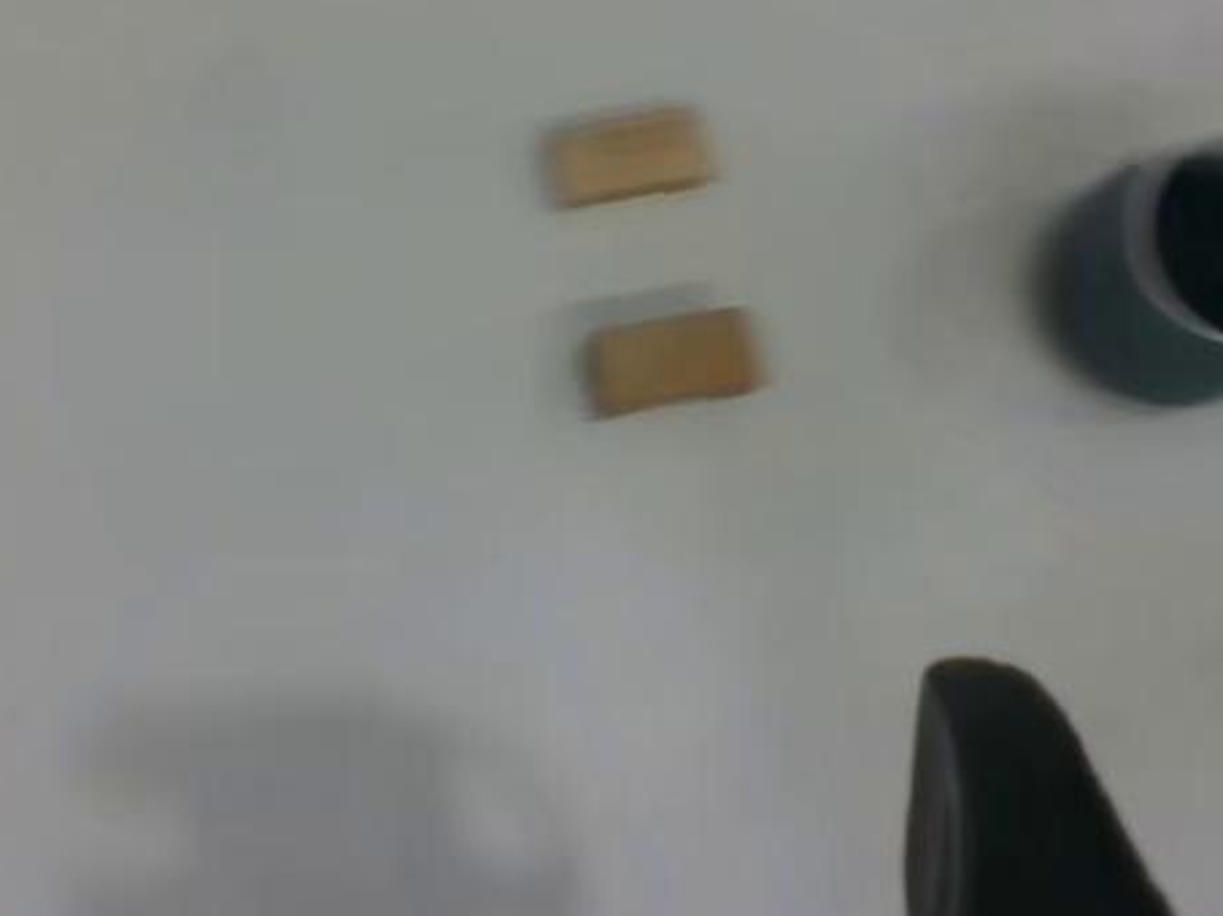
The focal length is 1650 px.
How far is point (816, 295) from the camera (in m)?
0.66
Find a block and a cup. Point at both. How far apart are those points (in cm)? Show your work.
Block: pixel (692, 355), depth ≈ 61.5 cm
Cup: pixel (1178, 298), depth ≈ 61.4 cm
Gap across the image ≈ 18.0 cm
Depth gap = 61.5 - 61.4 = 0.1 cm
Total distance = √(gap across the image² + depth gap²) = √(18.0² + 0.1²) = 18.0 cm
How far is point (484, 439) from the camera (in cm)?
63.3
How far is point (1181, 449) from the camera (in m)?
0.65
